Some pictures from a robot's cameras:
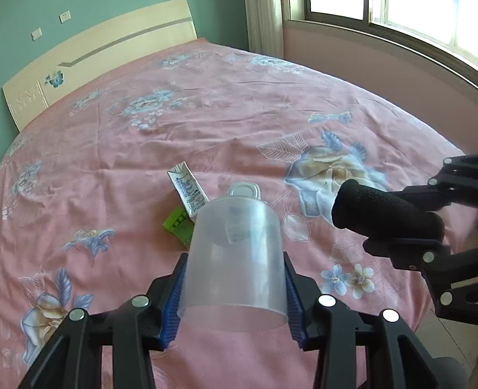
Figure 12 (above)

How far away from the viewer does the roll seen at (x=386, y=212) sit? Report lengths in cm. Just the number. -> 11.5
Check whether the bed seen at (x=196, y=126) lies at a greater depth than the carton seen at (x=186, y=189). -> Yep
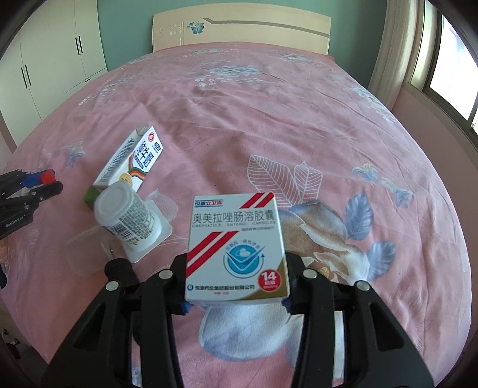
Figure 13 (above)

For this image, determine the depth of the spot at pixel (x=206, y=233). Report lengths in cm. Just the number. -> 8.3
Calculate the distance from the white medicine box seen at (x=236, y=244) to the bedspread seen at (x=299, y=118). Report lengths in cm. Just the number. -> 35.2
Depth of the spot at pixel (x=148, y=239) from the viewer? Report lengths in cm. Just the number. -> 17.3
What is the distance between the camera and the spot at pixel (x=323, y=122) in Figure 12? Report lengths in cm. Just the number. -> 50.0
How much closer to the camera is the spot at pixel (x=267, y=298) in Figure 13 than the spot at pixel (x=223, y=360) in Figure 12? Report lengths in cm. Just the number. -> 14.5
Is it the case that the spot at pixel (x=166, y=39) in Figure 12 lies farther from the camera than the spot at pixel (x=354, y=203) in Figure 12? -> Yep
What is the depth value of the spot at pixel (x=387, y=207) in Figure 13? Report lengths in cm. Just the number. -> 20.5
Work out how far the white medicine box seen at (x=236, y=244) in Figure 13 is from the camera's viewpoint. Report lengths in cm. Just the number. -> 7.9
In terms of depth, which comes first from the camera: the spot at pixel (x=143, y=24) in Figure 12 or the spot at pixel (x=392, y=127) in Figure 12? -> spot at pixel (x=392, y=127) in Figure 12
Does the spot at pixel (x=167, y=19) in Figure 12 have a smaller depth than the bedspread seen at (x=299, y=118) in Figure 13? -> Nope
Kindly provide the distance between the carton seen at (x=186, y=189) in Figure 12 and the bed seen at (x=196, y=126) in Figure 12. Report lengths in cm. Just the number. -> 26.5
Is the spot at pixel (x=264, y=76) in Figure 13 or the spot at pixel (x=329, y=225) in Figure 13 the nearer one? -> spot at pixel (x=329, y=225) in Figure 13
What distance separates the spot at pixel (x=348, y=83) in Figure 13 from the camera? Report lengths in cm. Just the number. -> 63.6
